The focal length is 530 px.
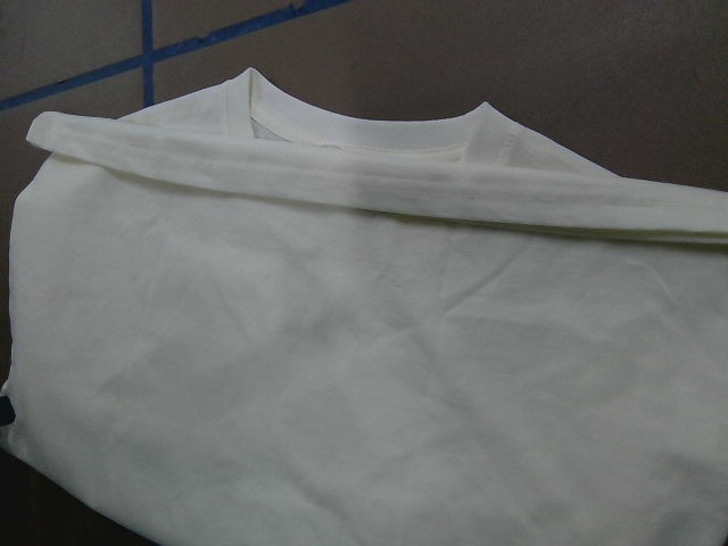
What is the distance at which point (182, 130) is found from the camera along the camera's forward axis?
37.5 centimetres

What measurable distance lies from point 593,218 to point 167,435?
0.30 m

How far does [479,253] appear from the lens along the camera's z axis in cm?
29.6

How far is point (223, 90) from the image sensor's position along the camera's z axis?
0.37 m

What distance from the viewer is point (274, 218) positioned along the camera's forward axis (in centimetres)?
34.6

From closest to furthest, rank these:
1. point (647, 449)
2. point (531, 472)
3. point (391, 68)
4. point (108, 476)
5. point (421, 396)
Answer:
point (647, 449)
point (531, 472)
point (421, 396)
point (391, 68)
point (108, 476)

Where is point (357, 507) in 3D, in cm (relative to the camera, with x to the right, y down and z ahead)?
(-0.5, 13.8, 30.7)

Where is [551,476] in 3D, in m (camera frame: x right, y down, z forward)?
(0.095, 0.105, 0.270)

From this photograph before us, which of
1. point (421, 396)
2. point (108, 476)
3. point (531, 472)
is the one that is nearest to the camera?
point (531, 472)

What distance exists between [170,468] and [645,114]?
360 millimetres

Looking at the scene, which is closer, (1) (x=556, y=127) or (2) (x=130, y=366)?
(1) (x=556, y=127)

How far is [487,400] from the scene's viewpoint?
11.35 inches

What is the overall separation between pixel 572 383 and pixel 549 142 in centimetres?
12.9

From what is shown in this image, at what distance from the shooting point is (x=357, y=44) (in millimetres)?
335

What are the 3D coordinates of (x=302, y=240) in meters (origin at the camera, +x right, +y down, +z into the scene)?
(-0.041, -0.020, 0.337)

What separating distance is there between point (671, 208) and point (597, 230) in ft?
0.11

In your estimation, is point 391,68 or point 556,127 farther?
point 391,68

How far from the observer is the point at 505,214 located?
28.9cm

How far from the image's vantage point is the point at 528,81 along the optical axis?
11.58 inches

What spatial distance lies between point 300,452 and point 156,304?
149 mm

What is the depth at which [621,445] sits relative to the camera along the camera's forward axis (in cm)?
25.9

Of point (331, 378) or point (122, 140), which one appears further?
point (122, 140)

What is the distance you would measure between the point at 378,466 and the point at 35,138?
378 mm
